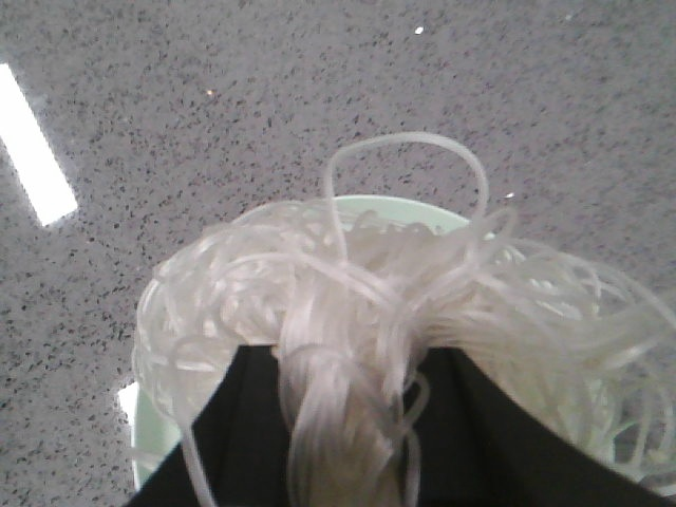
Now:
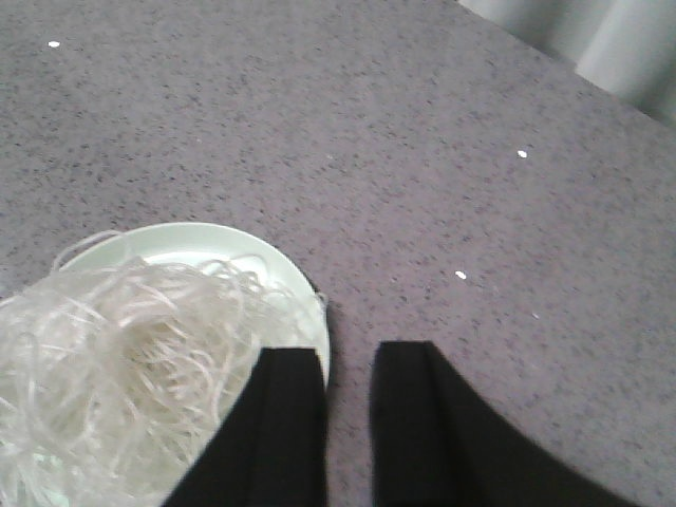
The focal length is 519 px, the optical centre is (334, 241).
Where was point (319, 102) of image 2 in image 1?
[550, 58]
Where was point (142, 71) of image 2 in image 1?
out of view
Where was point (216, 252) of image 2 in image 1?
hidden
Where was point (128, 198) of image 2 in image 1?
[306, 152]
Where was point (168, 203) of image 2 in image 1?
[355, 166]
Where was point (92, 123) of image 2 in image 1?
[263, 51]
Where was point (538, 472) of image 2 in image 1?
on the gripper
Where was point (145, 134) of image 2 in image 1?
[327, 74]
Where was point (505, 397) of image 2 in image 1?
out of view
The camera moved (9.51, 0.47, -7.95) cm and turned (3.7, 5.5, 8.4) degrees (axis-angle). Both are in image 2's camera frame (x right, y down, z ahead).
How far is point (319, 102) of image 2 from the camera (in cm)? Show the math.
In image 1: (550, 58)
Lens distortion: small
Without the rotation = (550, 58) rotated by (-3.7, -5.5, -8.4) degrees = (465, 76)
Parallax in x = 465 - 319 = 146 px
Pixels from centre = 465 - 334 = 131 px
Depth = (focal length · move right - pixels from centre · move ahead) / parallax = (519 · 9.51 - 131 · (-7.95)) / 146 = (4935.69 - (-1041.45)) / 146 = 5977.14 / 146 = 40.9 cm
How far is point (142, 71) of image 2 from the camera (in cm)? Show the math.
In image 1: out of view, so can't triangulate
Estimated depth ≈ 42.8 cm
